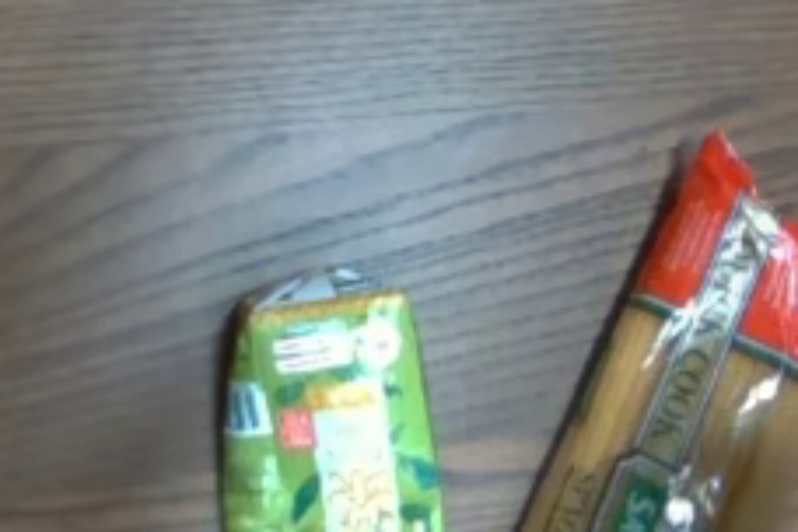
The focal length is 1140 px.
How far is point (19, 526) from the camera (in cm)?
38.7
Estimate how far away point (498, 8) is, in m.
0.442
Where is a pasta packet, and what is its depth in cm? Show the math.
Location: (691, 432)
Endpoints: (566, 427), (771, 525)
Size in the image = sqrt((771 - 566)^2 + (525 - 427)^2) = 227 px
True size ≈ 8.5 cm
Distance = focal length * true size / size in the image = 1140 * 8.5 / 227 = 42.7 cm
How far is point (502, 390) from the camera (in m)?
0.422
